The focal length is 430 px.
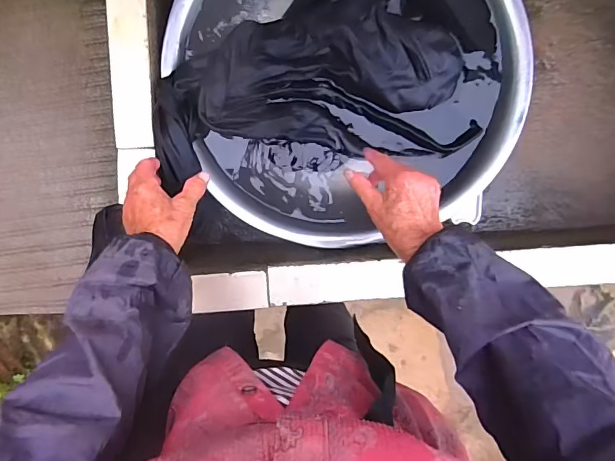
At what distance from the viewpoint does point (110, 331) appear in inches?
13.54

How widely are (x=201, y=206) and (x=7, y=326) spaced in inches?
22.35

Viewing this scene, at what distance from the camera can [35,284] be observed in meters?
0.614

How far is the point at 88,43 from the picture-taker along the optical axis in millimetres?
645

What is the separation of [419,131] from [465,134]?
2.69 inches

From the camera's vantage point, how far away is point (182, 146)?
550mm

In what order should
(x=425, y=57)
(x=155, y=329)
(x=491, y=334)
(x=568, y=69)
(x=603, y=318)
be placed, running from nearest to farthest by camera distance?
(x=491, y=334), (x=155, y=329), (x=425, y=57), (x=568, y=69), (x=603, y=318)

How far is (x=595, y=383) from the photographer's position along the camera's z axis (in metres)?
0.305

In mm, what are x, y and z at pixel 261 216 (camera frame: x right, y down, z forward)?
(-68, -22, 639)

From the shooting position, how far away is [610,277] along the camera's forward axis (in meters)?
0.622

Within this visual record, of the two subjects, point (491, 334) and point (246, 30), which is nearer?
point (491, 334)

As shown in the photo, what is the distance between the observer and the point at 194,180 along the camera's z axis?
0.478 m

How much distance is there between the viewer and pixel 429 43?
1.967 ft

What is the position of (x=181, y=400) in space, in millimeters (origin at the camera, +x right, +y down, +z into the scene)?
(-116, 155, 400)

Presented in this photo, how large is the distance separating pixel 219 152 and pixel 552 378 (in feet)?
1.747

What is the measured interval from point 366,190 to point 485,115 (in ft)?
0.913

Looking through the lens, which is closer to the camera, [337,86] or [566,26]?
[337,86]

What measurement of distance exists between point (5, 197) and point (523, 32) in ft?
2.602

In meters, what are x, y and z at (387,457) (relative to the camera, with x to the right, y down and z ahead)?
(0.035, 0.103, 0.210)

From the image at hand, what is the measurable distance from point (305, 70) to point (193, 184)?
24.3 cm

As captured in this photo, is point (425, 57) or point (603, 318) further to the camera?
point (603, 318)

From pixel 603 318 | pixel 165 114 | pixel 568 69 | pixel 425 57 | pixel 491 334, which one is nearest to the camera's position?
pixel 491 334

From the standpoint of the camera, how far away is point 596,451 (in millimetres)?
270
